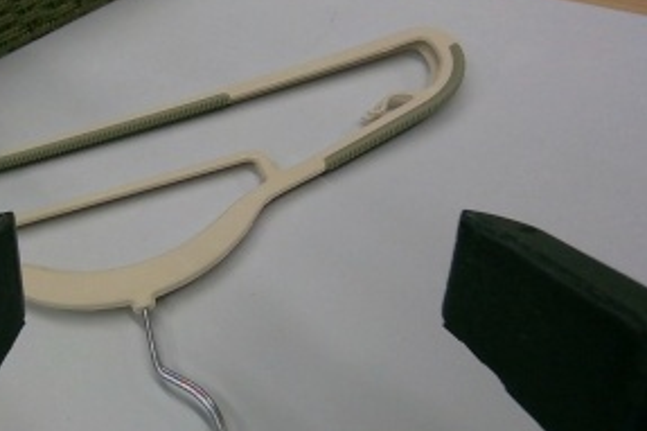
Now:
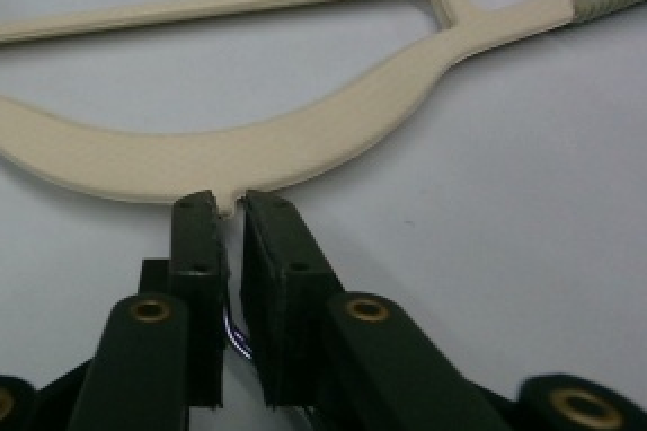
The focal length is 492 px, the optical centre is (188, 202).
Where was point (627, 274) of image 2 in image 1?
[361, 299]
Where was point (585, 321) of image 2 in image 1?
[341, 327]
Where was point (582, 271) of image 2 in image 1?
[340, 302]
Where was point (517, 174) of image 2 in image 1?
[306, 257]
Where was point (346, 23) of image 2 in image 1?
[211, 187]
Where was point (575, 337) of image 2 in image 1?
[337, 336]
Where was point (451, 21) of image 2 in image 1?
[264, 178]
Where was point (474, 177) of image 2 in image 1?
[285, 263]
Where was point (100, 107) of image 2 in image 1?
[74, 259]
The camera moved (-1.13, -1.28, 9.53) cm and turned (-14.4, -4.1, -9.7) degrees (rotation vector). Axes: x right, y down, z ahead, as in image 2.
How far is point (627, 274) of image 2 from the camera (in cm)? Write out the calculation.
Same point in image 1: (361, 299)
Lens distortion: small
With the camera's turn undone = (361, 299) rotated by (14.4, 4.1, 9.7) degrees = (388, 206)
Disparity in x = 388 - 627 = -239 px
Pixels from centre = 388 - 188 = 200 px
Depth = (focal length * move right - pixels from centre * move ahead) / disparity = (492 * (-1.13) - 200 * 9.53) / (-239) = (-555.96 - 1906) / (-239) = -2461.96 / (-239) = 10.3 cm
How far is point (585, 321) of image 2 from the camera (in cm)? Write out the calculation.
Same point in image 1: (341, 327)
Lens distortion: small
With the camera's turn undone = (341, 327) rotated by (14.4, 4.1, 9.7) degrees = (361, 229)
Disparity in x = 361 - 585 = -224 px
Pixels from centre = 361 - 188 = 173 px
Depth = (focal length * move right - pixels from centre * move ahead) / disparity = (492 * (-1.13) - 173 * 9.53) / (-224) = (-555.96 - 1648.69) / (-224) = -2204.65 / (-224) = 9.8 cm
